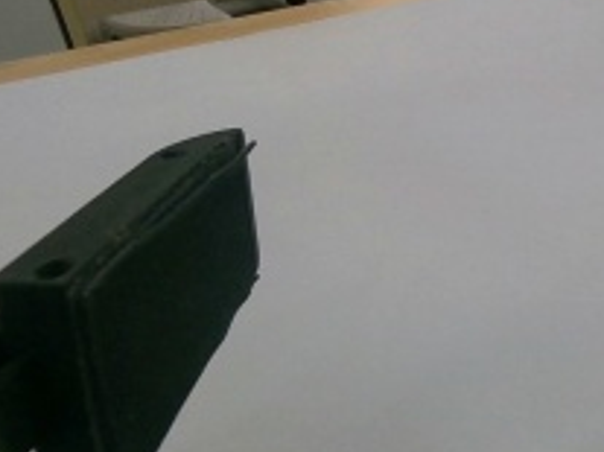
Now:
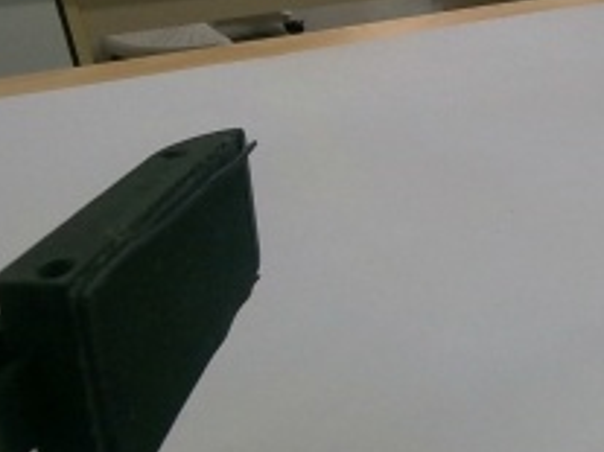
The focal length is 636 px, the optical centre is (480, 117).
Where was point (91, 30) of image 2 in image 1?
[84, 12]
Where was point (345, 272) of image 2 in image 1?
[292, 292]
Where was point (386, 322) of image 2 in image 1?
[333, 353]
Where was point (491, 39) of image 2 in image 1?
[477, 8]
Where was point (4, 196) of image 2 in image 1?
out of view
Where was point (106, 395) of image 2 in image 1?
on the gripper
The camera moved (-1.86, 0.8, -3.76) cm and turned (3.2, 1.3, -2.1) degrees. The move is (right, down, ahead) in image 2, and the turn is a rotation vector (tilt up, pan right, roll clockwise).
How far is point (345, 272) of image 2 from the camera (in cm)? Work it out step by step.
Same point in image 1: (292, 292)
Lens distortion: small
Corrected for the turn = (292, 292) rotated by (-3.2, -1.3, 2.1) degrees = (266, 325)
Parallax in x = 266 - 345 = -79 px
Pixels from centre = 266 - 480 = -214 px
Depth = (focal length · move right - pixels from centre · move ahead) / parallax = (636 · (-1.86) - (-214) · (-3.76)) / (-79) = (-1182.96 - 804.64) / (-79) = -1987.6 / (-79) = 25.2 cm
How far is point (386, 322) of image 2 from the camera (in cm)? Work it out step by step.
Same point in image 1: (333, 353)
Lens distortion: small
Corrected for the turn = (333, 353) rotated by (-3.2, -1.3, 2.1) degrees = (305, 390)
Parallax in x = 305 - 386 = -81 px
Pixels from centre = 305 - 480 = -175 px
Depth = (focal length · move right - pixels from centre · move ahead) / parallax = (636 · (-1.86) - (-175) · (-3.76)) / (-81) = (-1182.96 - 658) / (-81) = -1840.96 / (-81) = 22.7 cm
